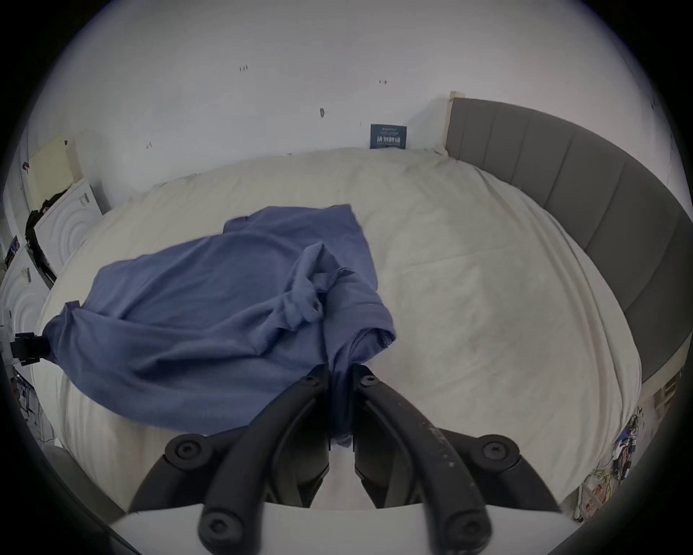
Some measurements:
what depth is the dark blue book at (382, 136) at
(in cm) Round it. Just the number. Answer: 82
